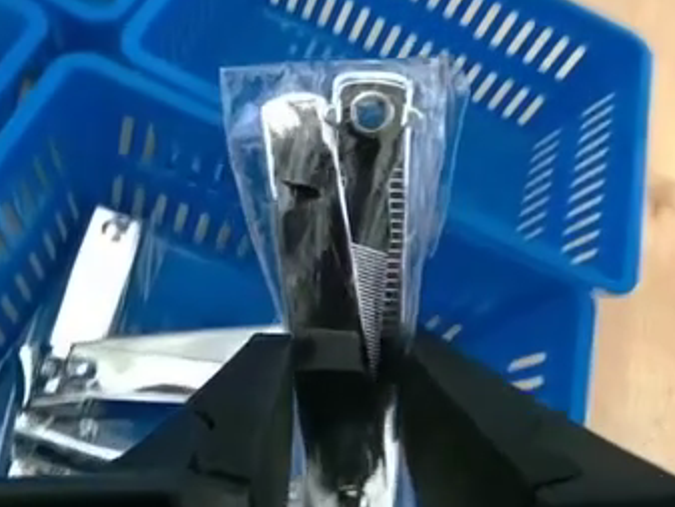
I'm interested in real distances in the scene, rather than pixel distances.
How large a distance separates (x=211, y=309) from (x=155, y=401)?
3.8 cm

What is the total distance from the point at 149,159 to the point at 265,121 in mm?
90

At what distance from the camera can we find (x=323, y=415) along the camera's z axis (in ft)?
0.33

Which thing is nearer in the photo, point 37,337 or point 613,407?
point 37,337

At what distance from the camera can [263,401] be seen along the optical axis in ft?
0.25

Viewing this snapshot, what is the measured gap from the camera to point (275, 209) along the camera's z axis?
9.8 centimetres

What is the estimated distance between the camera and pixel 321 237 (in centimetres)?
9.8

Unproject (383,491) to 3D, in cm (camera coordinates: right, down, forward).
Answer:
(0.7, 3.8, 10.5)

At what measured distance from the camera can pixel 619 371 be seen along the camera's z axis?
0.24 m

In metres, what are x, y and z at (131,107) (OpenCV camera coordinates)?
(-0.053, -0.038, 0.163)

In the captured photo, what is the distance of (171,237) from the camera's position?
197 mm

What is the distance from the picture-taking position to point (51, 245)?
0.576ft

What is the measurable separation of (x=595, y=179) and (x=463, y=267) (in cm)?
6.3

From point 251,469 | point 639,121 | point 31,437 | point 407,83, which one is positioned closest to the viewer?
point 251,469

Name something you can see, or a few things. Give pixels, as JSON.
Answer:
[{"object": "clear packet", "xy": [343, 207]}]

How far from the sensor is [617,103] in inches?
8.89

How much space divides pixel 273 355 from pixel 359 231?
22mm

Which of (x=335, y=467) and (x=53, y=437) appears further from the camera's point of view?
(x=53, y=437)
